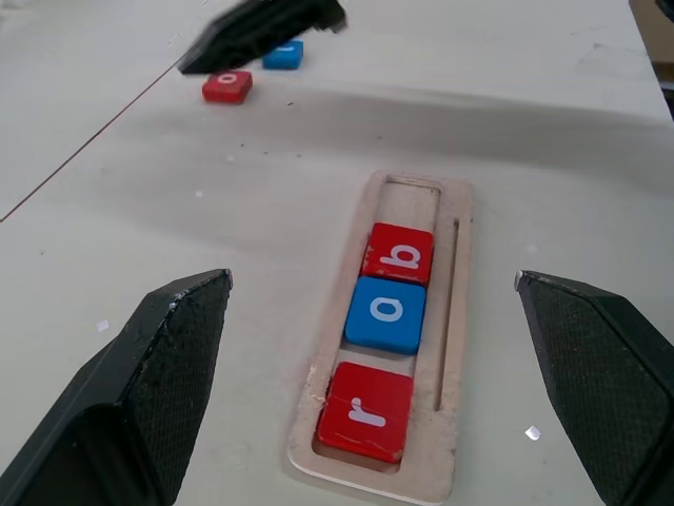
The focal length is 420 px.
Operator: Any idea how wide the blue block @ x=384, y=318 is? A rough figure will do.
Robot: 3 centimetres
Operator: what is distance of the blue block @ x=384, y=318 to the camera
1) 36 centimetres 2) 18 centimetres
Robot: 2) 18 centimetres
